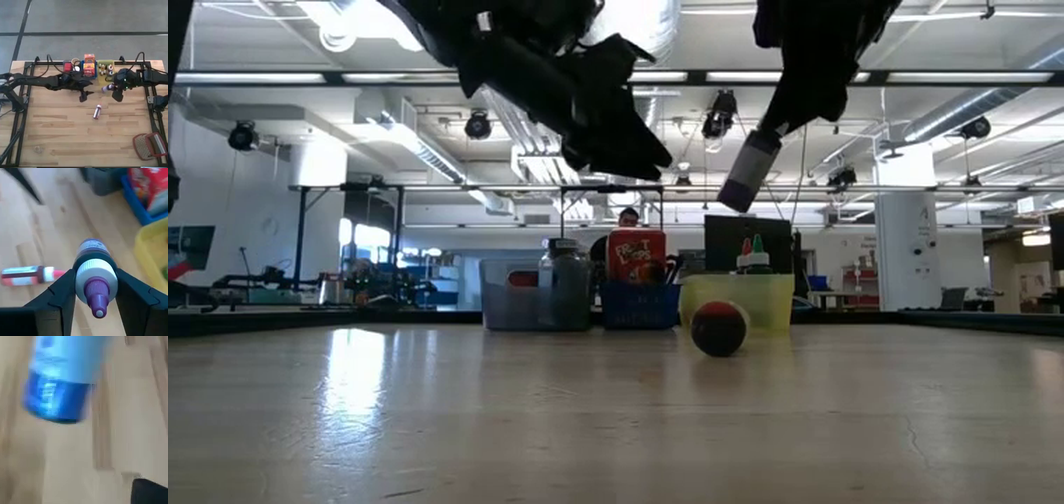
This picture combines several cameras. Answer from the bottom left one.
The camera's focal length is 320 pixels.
[INFO] farther from viewpoint the surface at (x=100, y=359) vs the surface at (x=72, y=454): The surface at (x=72, y=454)
[INFO] measured depth of the surface at (x=49, y=439): 324 millimetres
[INFO] the surface at (x=28, y=338) or the surface at (x=159, y=471) in front: The surface at (x=159, y=471)
[INFO] the surface at (x=132, y=468) camera depth: 314 millimetres
[INFO] the surface at (x=79, y=468) depth estimate: 307 millimetres
[INFO] line length the surface at (x=132, y=468) to the surface at (x=159, y=471): 24 millimetres
